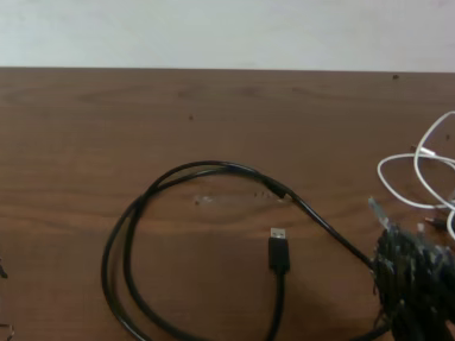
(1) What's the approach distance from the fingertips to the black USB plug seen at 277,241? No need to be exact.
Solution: 172 millimetres
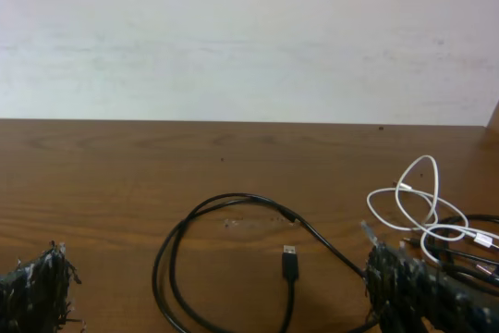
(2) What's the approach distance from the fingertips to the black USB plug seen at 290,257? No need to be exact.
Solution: 169 millimetres
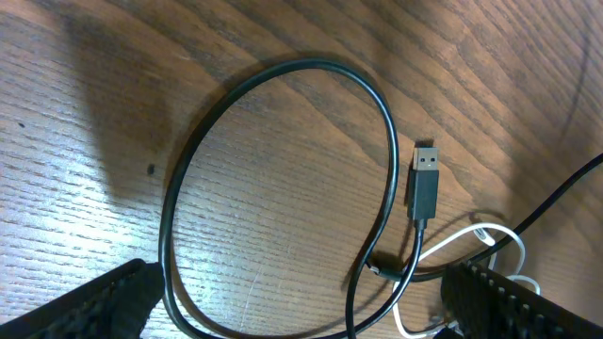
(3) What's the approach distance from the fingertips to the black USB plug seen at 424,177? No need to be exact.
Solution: 75 millimetres
